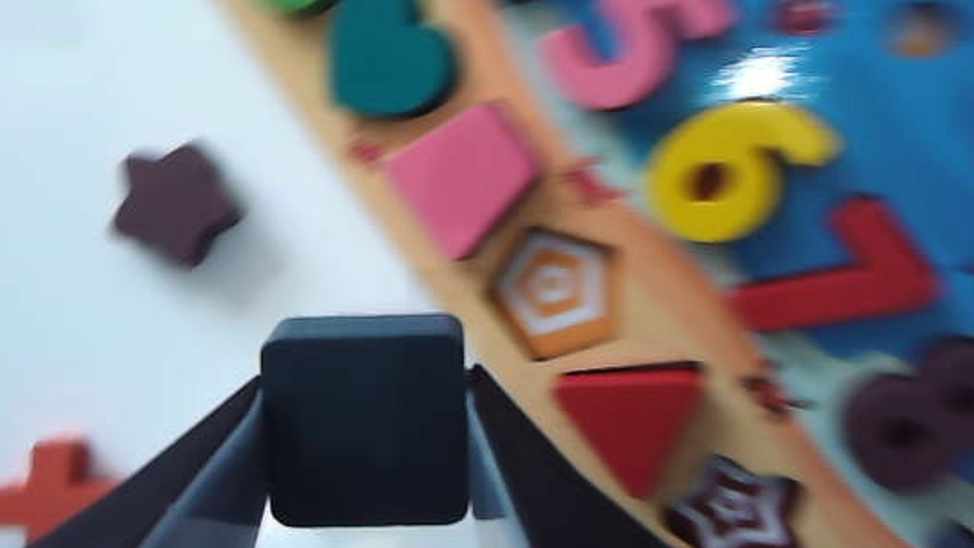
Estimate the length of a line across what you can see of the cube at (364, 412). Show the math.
Physical size ≈ 3.4 cm
Edge pixels: (362, 315), (367, 527)
Size in pixels = √((367 − 362)² + (527 − 315)²) = 212 px
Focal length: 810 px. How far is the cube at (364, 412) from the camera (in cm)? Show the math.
Depth = focal length × physical size / size in pixels = 810 × 3.4 / 212 = 13.0 cm
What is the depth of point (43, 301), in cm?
23.4
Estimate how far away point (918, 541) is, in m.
0.20
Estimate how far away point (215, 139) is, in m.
0.23
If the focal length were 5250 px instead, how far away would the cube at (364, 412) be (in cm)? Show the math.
Depth = focal length × physical size / size in pixels = 5250 × 3.4 / 212 = 84.2 cm
